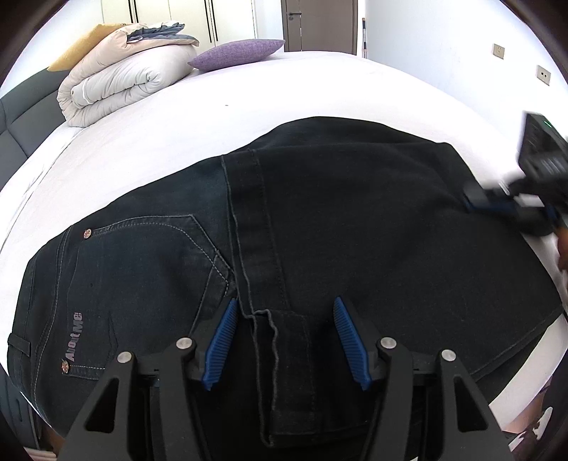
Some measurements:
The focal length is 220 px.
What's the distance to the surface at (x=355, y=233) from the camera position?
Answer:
12.8cm.
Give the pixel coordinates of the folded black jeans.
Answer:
(x=355, y=231)
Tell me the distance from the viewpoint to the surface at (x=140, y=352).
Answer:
9.7cm.
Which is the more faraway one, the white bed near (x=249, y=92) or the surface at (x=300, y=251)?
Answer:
The white bed near (x=249, y=92).
